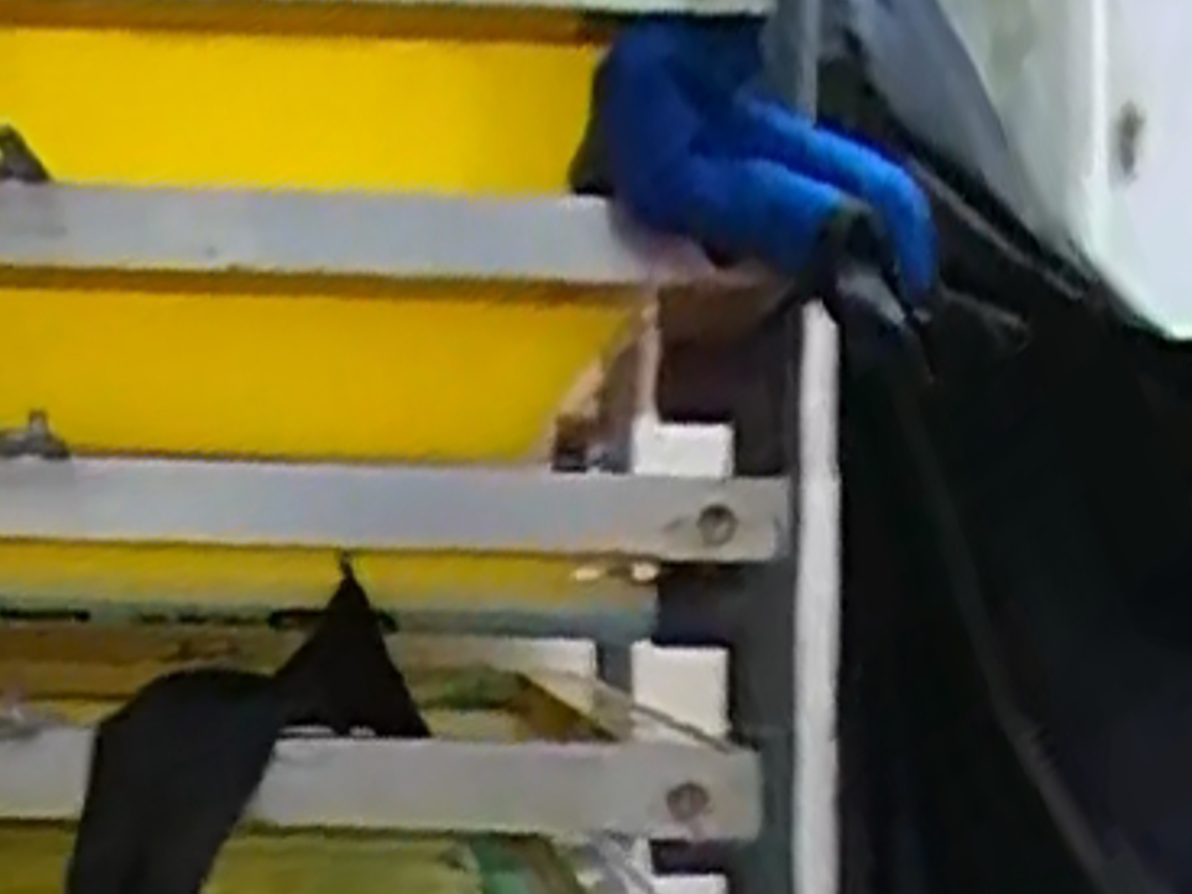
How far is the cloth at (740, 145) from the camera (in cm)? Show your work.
Edge pixels: (591, 117), (932, 209)
Real size ≈ 10.8 cm
Size in the image = √((932 − 591)² + (209 − 117)²) = 353 px
Focal length ≈ 1870 px
Distance = focal length × real size / size in the image = 1870 × 10.8 / 353 = 57.2 cm
